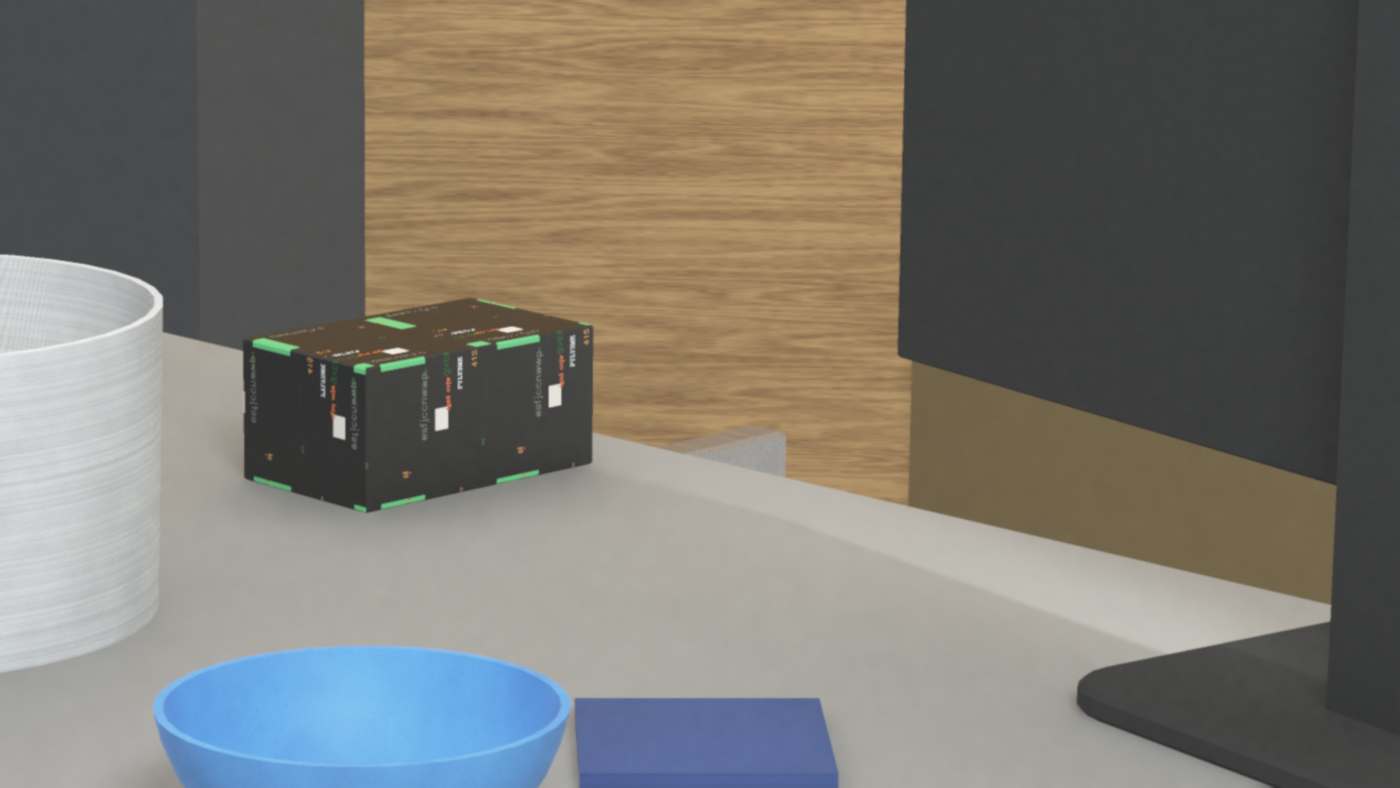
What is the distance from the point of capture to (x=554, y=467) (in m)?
1.869

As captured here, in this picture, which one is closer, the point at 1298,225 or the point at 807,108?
the point at 1298,225

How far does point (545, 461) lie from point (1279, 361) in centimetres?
41.3

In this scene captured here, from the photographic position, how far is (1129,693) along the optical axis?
5.022 ft

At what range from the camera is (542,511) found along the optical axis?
1.805 metres

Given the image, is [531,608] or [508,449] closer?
[531,608]

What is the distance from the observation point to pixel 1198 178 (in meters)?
1.576

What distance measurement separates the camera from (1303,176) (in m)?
1.532

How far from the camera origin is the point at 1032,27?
1640 millimetres

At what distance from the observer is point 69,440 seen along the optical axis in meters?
1.571

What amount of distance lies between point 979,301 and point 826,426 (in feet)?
8.466

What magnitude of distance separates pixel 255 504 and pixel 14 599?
25.0 cm

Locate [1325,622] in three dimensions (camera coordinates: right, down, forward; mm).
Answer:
(228, 83, 1622)

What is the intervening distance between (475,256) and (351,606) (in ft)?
8.472

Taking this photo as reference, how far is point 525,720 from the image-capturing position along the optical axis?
141.0 centimetres

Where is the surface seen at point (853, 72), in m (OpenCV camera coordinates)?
(0.144, -0.303, 4.188)

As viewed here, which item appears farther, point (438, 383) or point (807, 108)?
point (807, 108)
